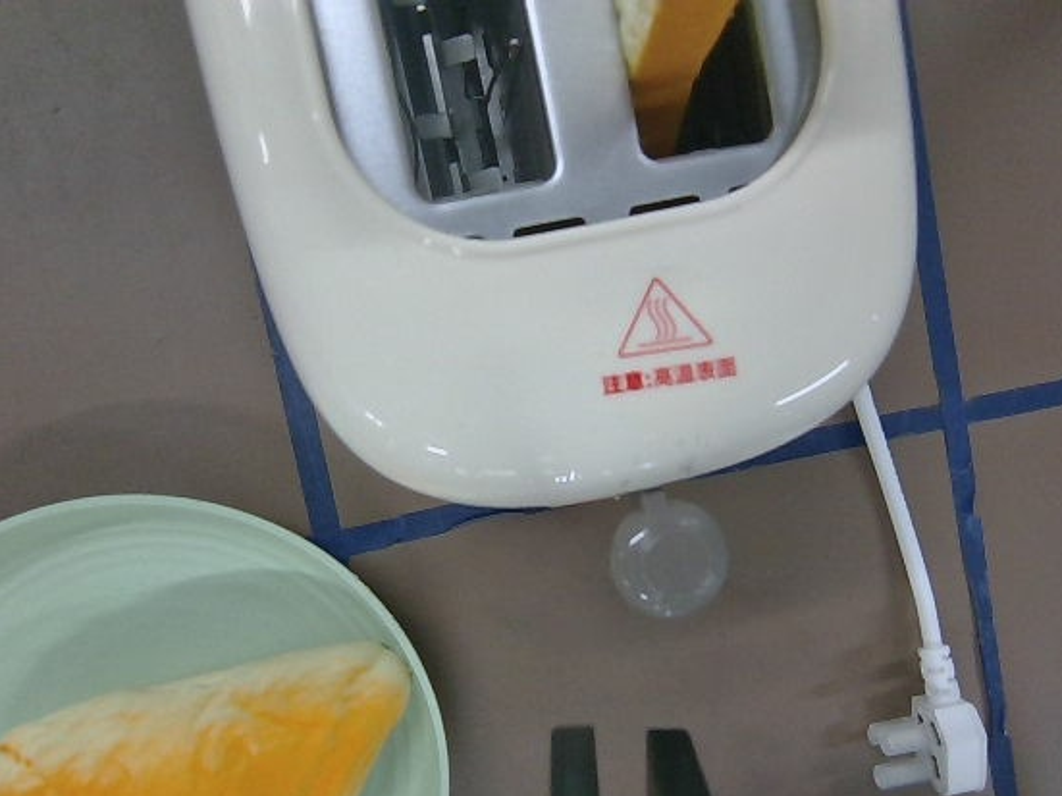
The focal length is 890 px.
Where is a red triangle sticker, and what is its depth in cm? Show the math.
Pixel: (663, 326)
Edge pixels: (634, 315), (700, 346)
Size in pixels = √((700 - 634)² + (346 - 315)²) = 73 px
Actual size ≈ 1.4 cm
Distance = focal length · actual size / size in pixels = 890 · 1.4 / 73 = 17.1 cm
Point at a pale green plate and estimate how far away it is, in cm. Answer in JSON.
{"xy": [74, 602], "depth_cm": 30.0}
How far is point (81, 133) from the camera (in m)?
0.29
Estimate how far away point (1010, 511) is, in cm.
34.5
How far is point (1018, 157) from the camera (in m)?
0.33
